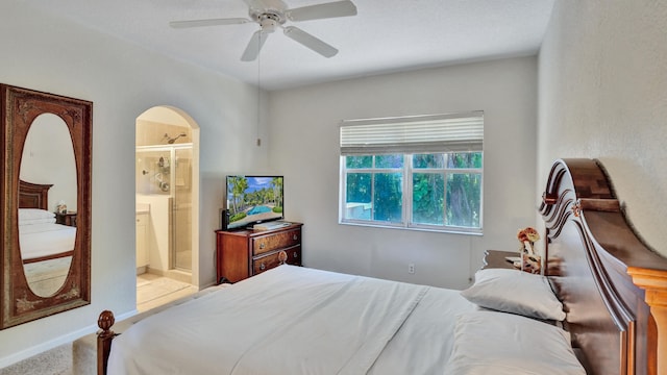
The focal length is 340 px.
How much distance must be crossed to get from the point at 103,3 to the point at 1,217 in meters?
1.72

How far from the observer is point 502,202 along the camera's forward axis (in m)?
3.66

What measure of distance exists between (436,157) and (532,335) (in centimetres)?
295

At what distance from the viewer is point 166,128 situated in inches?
211

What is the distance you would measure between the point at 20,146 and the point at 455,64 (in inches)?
160

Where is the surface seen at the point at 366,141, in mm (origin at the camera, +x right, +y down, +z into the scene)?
(424, -599, 4379)

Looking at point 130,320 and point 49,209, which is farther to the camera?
point 49,209

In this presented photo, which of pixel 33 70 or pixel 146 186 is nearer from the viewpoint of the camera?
pixel 33 70

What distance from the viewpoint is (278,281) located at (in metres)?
2.50

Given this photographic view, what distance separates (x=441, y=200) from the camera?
4016 millimetres

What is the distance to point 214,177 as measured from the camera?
4270 millimetres

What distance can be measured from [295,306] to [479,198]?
268 cm

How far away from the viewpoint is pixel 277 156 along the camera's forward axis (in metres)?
5.01

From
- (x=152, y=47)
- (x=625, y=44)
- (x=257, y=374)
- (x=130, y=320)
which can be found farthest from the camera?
(x=152, y=47)

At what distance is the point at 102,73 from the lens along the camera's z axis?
306 cm

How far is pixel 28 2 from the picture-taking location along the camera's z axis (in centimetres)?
252

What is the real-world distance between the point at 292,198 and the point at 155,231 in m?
1.99

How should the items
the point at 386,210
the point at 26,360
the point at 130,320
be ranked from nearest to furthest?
1. the point at 130,320
2. the point at 26,360
3. the point at 386,210

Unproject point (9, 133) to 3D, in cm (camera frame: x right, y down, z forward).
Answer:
(-235, -39, 246)

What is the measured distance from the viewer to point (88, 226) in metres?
2.96

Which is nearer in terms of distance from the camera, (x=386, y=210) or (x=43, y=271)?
(x=43, y=271)

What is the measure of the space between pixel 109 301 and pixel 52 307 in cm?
47

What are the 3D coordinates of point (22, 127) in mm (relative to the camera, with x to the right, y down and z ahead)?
(-2330, -449, 2541)
